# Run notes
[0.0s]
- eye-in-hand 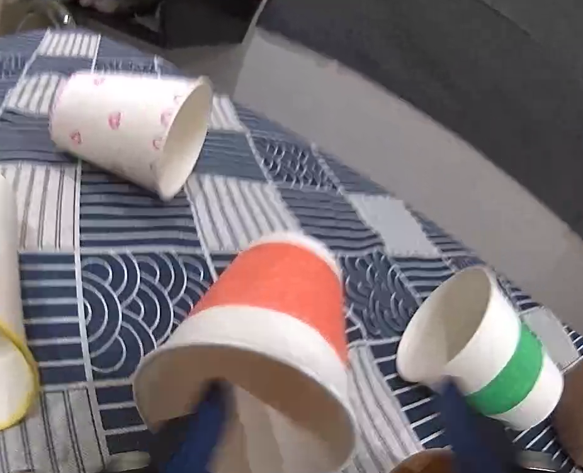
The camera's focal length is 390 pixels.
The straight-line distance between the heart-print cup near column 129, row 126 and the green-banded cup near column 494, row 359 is 0.226 m.
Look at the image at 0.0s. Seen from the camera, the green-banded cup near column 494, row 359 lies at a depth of 0.165 m.
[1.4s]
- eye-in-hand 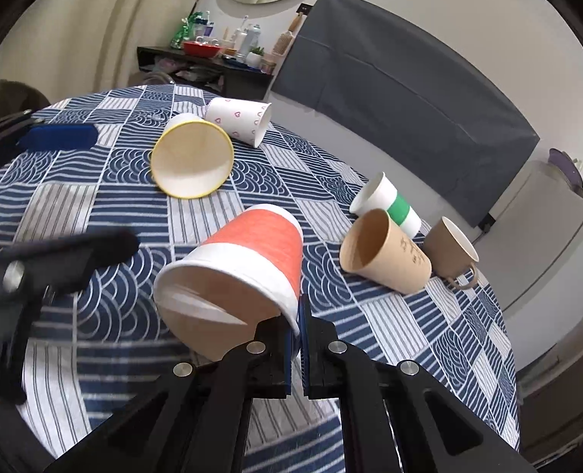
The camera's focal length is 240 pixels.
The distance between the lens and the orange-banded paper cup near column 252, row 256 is 0.096 m.
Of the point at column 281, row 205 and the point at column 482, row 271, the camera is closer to the point at column 281, row 205.
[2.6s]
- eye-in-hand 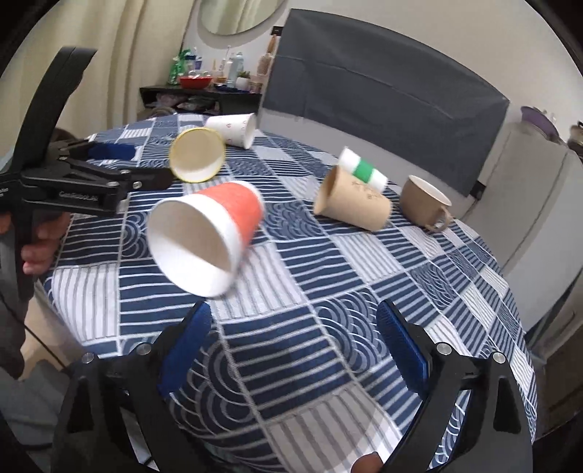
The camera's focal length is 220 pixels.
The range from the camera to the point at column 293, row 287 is 0.190 m.
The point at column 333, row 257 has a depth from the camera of 0.233 m.
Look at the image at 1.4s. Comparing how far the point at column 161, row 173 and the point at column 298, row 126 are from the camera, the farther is the point at column 298, row 126.
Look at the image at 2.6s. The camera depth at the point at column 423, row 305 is 0.213 m.
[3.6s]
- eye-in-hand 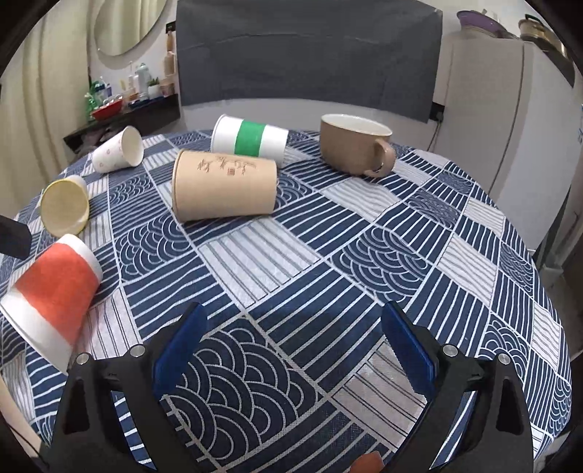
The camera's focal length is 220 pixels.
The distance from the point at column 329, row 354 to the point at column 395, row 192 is 0.228 m.
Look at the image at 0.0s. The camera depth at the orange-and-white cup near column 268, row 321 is 0.106 m.
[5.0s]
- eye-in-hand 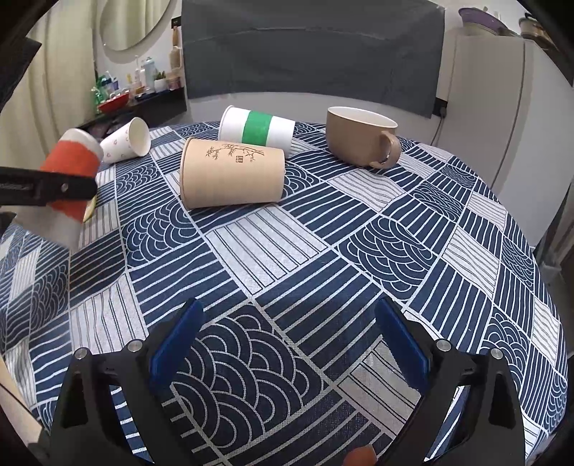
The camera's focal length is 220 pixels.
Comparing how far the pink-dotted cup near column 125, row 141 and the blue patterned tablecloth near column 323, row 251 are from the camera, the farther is the pink-dotted cup.
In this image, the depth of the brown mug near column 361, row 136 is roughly 0.237 m.
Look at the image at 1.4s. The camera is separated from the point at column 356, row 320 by 0.190 m.
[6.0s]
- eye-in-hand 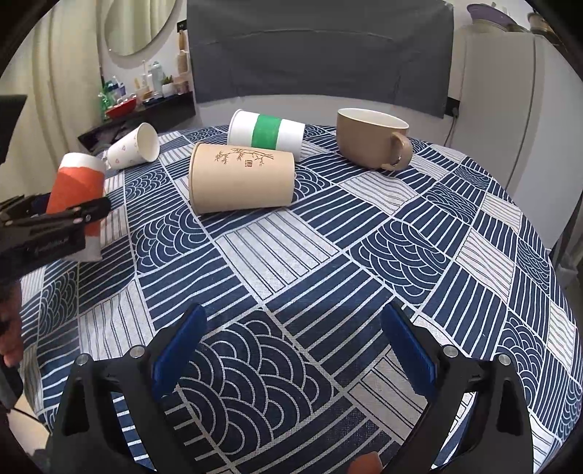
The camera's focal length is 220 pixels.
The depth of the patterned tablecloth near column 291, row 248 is 0.175 m.
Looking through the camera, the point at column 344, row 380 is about 0.104 m away.
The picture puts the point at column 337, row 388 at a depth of 0.100 m.
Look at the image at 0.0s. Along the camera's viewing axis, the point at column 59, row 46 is 0.357 m out.
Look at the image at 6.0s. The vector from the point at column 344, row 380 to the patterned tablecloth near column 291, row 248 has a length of 0.104 m.
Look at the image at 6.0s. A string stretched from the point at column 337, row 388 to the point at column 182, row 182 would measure 0.279 m.
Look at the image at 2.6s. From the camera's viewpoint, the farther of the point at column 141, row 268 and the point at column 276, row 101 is the point at column 276, row 101.
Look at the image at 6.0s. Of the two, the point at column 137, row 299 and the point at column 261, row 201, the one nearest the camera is the point at column 137, row 299.
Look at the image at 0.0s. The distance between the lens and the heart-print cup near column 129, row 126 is 0.194 m.
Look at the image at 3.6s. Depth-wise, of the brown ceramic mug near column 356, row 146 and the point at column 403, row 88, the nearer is the brown ceramic mug near column 356, row 146.
